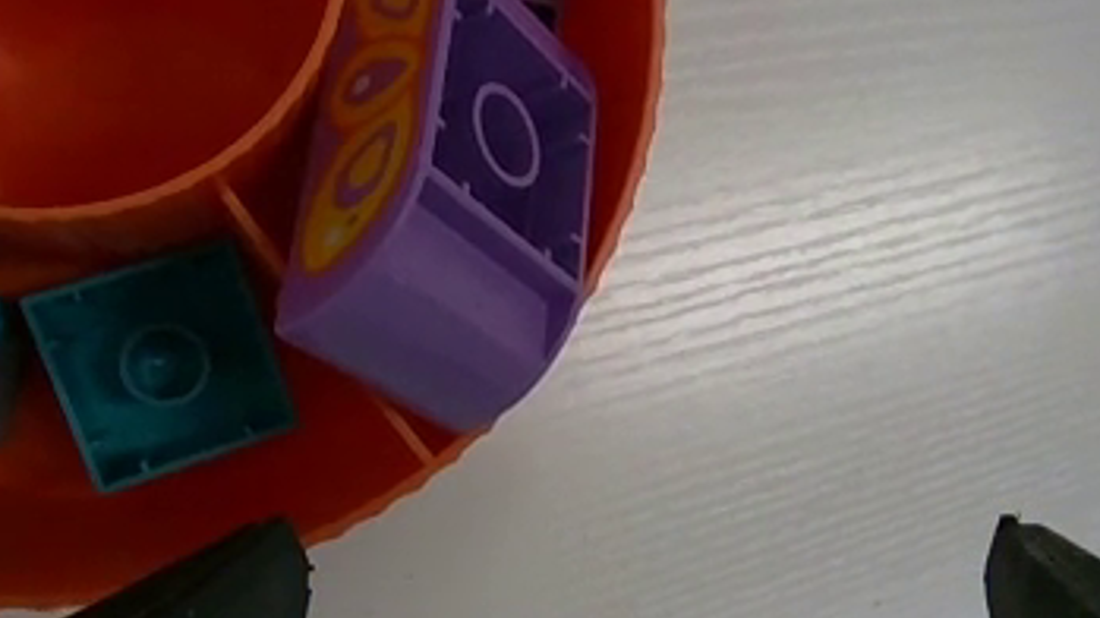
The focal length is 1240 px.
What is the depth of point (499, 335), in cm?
14.2
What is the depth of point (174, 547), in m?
0.163
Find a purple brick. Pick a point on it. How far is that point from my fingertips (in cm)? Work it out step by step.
Where the fingertips would meet: pixel (639, 552), depth ≈ 14.9 cm
Purple brick: pixel (436, 279), depth ≈ 13.4 cm
Forward = object depth - fingertip depth = 13.4 - 14.9 = -1.5 cm
Right of the fingertips ≈ -2.1 cm
Down from the fingertips ≈ -3.1 cm
Total distance = √(forward² + right² + down²) = √((-1.5)² + (-2.1)² + (-3.1)²) = 4.0 cm
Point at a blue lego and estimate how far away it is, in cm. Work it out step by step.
Pixel: (156, 348)
Edges: (129, 270), (192, 461)
Size in the image = √((192 - 129)² + (461 - 270)²) = 201 px
Physical size ≈ 2.8 cm
Depth = focal length · physical size / size in the image = 1240 · 2.8 / 201 = 17.3 cm
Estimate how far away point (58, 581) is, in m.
0.152
